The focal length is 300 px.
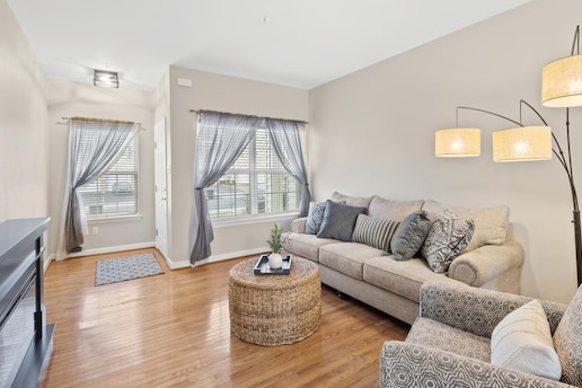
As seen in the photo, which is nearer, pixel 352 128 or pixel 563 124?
pixel 563 124

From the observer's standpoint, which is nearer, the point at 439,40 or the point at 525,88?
the point at 525,88

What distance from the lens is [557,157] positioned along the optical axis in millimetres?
2219

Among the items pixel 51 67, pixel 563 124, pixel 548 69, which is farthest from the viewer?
pixel 51 67

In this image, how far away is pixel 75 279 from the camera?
3666 mm

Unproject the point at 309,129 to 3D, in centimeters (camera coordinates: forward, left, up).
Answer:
(498, -32, 111)

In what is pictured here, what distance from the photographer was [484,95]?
273cm

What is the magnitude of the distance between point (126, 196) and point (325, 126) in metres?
3.42

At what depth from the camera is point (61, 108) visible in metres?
4.37

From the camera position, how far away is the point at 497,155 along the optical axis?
7.05 feet

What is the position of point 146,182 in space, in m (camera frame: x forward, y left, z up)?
(5.01, 2.41, 0.21)

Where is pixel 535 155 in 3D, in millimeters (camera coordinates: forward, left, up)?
(1950, -1643, 266)

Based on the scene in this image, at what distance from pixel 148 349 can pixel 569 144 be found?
11.1ft

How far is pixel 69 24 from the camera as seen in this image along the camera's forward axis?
9.01 ft

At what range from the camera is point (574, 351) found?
0.97 meters

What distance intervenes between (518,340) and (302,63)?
11.6 ft

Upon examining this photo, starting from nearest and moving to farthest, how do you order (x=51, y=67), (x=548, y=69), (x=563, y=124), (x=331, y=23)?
(x=548, y=69) → (x=563, y=124) → (x=331, y=23) → (x=51, y=67)

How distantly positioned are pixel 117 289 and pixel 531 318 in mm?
3634

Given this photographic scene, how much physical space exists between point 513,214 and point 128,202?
5.20 m

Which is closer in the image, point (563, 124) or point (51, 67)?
point (563, 124)

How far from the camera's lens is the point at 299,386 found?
1873 millimetres

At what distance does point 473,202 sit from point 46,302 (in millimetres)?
4302

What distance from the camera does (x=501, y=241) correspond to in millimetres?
2484
